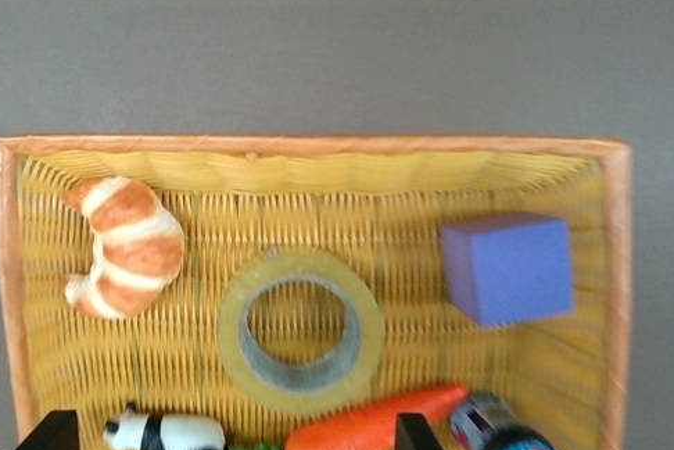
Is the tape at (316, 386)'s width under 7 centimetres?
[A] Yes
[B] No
[B]
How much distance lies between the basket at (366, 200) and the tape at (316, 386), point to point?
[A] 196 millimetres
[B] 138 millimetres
[B]
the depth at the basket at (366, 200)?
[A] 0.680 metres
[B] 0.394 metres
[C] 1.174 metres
[B]
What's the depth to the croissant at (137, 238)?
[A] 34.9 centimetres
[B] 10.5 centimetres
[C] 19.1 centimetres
[A]
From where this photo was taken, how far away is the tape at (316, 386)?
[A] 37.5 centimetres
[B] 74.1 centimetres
[A]
